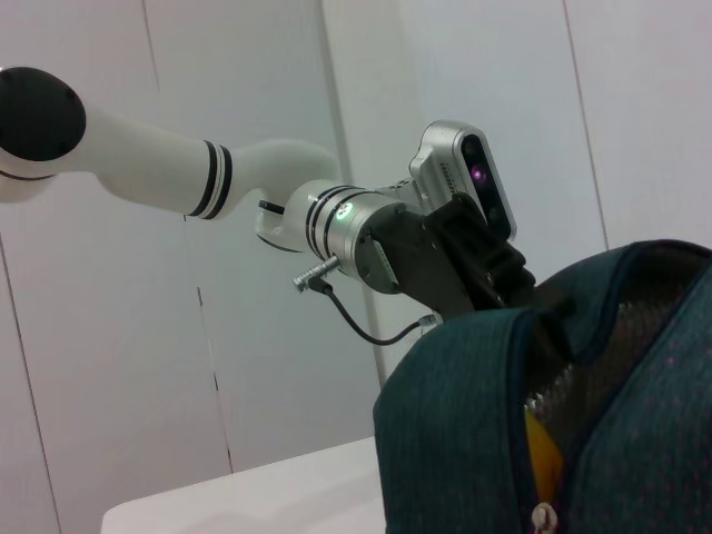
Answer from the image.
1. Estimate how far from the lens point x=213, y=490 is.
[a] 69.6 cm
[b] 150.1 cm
a
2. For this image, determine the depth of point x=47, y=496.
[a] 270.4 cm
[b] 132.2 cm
b
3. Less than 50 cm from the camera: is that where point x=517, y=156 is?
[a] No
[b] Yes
a
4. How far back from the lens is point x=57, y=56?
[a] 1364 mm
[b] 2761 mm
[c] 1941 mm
a
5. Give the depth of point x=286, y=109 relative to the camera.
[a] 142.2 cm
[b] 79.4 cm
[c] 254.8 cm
a
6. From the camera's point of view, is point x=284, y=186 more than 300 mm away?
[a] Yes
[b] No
a
